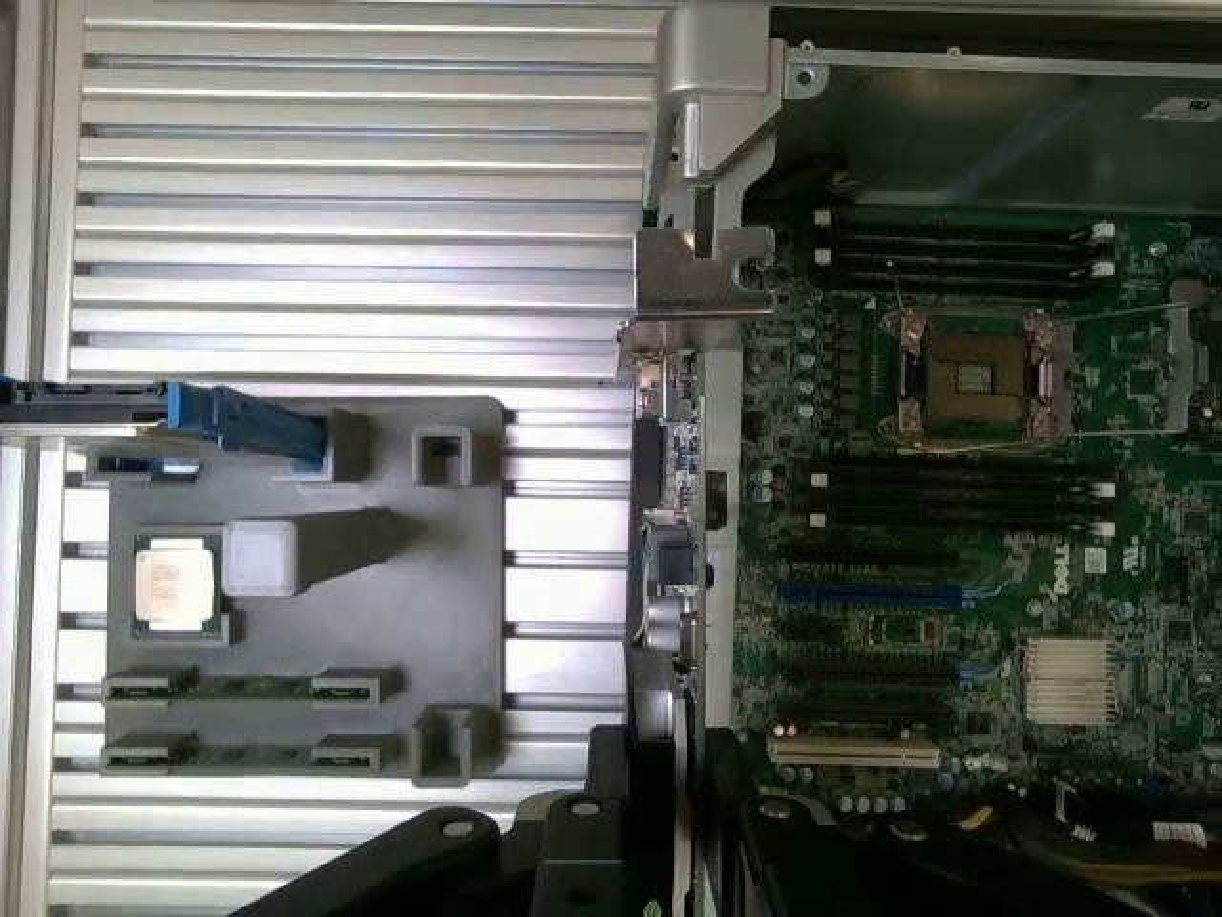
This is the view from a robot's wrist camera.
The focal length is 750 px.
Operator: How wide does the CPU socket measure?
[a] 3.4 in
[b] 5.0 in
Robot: a
